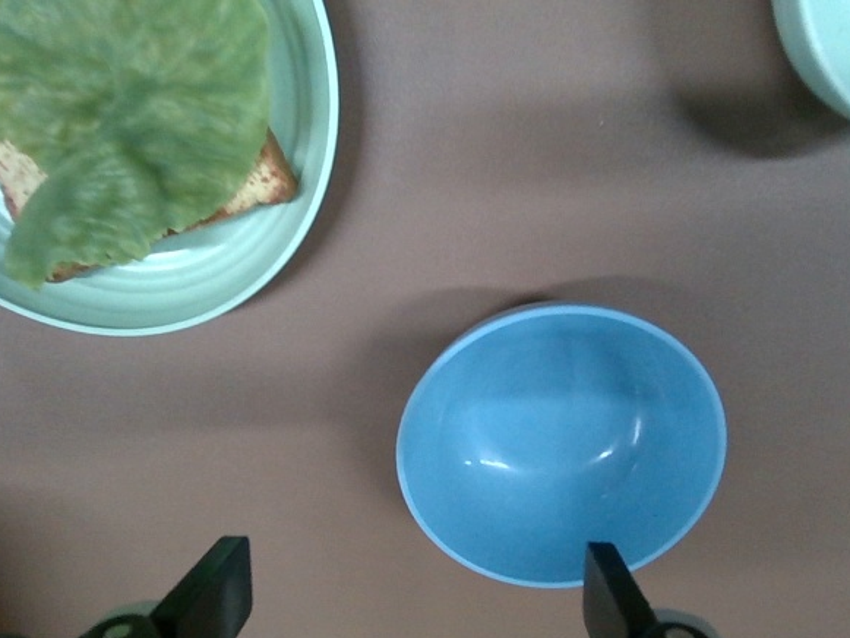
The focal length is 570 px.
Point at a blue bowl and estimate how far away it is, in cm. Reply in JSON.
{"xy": [563, 428], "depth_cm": 28.4}
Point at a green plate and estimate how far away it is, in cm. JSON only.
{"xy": [204, 271], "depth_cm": 25.5}
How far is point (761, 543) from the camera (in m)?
0.321
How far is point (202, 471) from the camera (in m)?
0.305
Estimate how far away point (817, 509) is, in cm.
31.2
